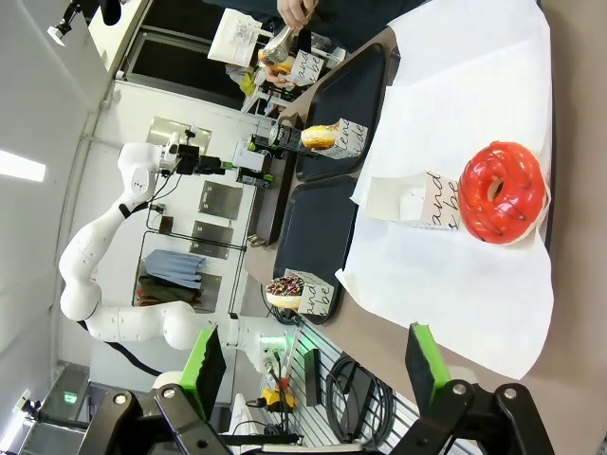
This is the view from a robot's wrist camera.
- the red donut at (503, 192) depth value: 0.248 m
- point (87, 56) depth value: 2.565 m
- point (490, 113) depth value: 0.306 m
